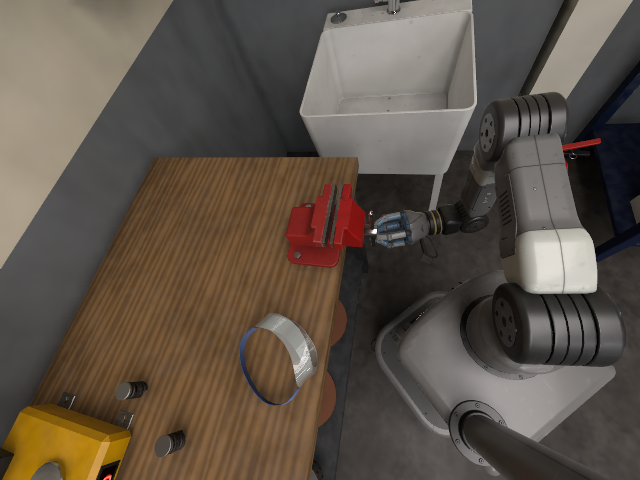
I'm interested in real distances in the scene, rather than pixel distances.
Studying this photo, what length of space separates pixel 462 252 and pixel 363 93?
0.971 m

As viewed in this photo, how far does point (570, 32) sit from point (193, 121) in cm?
149.4

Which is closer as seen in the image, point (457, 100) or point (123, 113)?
point (123, 113)

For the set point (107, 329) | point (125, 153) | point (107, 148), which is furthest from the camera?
point (125, 153)

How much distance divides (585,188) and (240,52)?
1.960 m

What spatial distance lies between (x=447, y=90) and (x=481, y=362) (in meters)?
1.206

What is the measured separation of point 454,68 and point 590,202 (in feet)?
3.447

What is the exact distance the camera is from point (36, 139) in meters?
0.662

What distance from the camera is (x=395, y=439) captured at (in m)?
1.229

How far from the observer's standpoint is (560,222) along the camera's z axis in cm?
34.3

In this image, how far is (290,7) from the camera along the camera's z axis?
1194mm

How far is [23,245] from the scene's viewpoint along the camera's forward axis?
65.3 cm

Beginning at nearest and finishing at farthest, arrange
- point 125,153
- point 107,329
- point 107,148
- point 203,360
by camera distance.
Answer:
point 203,360 → point 107,329 → point 107,148 → point 125,153

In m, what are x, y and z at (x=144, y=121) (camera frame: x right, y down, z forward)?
(-0.587, -0.397, 0.929)

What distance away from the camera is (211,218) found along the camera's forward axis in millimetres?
807

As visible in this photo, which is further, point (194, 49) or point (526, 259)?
point (194, 49)

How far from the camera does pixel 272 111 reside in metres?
1.745

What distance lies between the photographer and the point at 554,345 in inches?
12.63

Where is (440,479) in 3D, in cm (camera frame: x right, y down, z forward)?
(49.6, 98.6, 114.3)

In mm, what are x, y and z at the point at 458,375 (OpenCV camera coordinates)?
(246, 241, 493)

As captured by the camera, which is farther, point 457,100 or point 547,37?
point 547,37

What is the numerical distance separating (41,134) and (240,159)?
18.51 inches

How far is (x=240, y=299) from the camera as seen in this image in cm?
68.2
